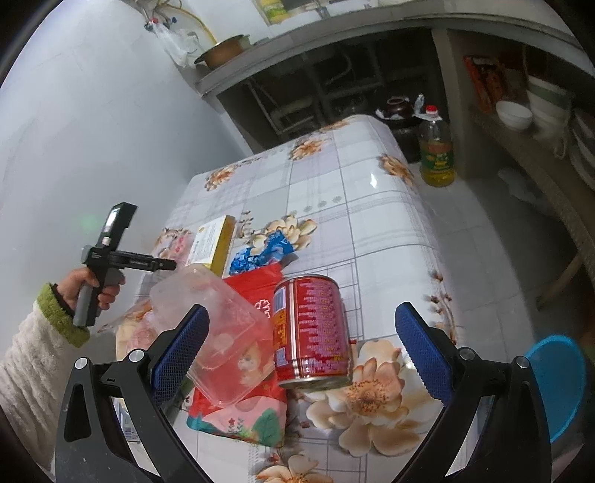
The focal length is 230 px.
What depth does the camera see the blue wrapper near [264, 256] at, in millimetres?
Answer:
279 mm or so.
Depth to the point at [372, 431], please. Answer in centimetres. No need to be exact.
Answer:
Estimated at 14 cm.
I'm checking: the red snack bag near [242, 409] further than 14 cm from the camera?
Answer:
yes
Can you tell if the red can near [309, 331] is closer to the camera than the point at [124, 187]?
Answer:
yes
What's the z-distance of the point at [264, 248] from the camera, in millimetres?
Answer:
I'd estimate 282 mm.
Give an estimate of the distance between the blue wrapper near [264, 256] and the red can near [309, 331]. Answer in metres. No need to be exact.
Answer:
About 0.14 m apart.
